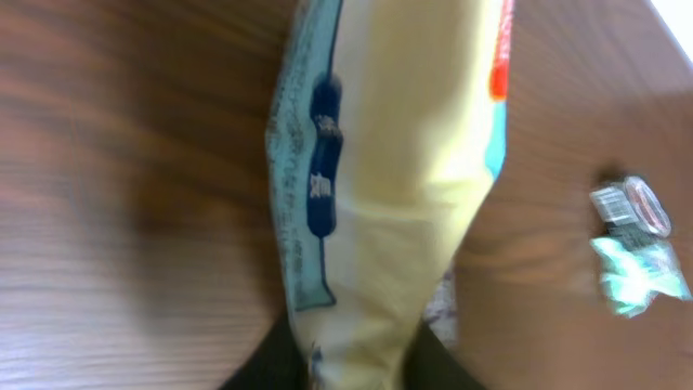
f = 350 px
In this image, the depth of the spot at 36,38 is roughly 111 millimeters.
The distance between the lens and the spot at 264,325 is 153 millimeters.
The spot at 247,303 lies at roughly 148 millimeters from the camera.
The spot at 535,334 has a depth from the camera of 278 millimeters.
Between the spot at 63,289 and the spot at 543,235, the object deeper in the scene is the spot at 543,235.
